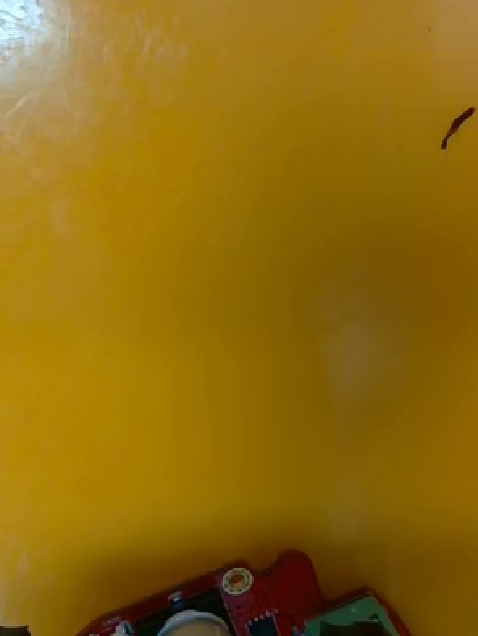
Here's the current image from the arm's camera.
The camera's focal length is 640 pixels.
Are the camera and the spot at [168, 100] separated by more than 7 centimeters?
yes

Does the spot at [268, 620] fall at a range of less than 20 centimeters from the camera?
yes

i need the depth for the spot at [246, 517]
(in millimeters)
about 124 millimeters

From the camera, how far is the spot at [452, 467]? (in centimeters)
about 12.7 centimeters

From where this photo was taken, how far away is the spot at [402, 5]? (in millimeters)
about 103 millimeters

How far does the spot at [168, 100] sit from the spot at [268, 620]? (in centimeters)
about 9.8 centimeters

